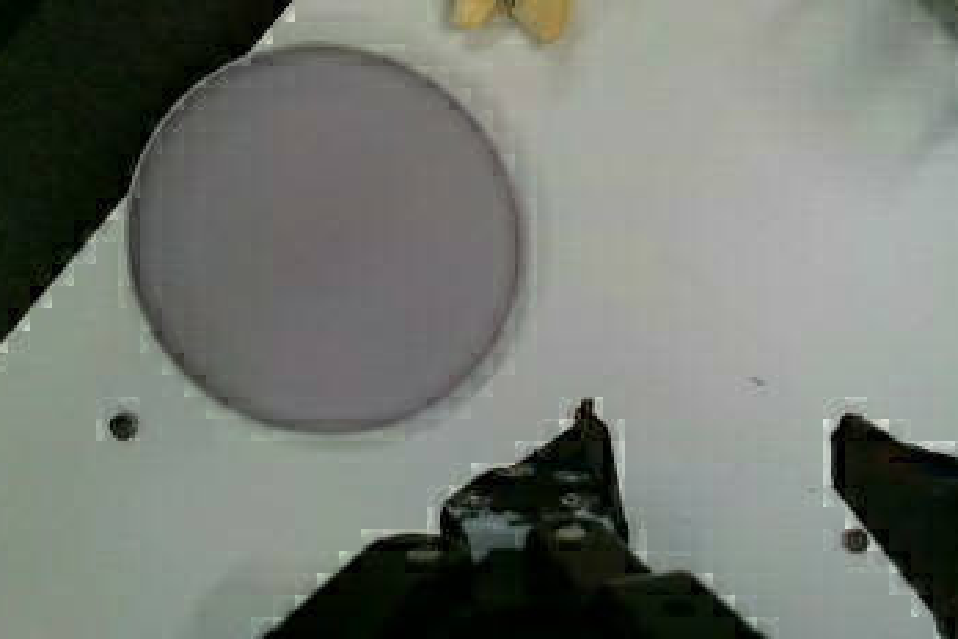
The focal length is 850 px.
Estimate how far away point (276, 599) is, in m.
0.549
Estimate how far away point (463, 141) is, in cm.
52.0
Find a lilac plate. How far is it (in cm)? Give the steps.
Pixel: (320, 238)
Opposite edges: (324, 45), (324, 431)
Size in the image = 431 − 45 = 386 px
True size ≈ 23.4 cm
Distance = focal length × true size ÷ size in the image = 850 × 23.4 ÷ 386 = 51.5 cm
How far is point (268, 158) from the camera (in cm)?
50.9
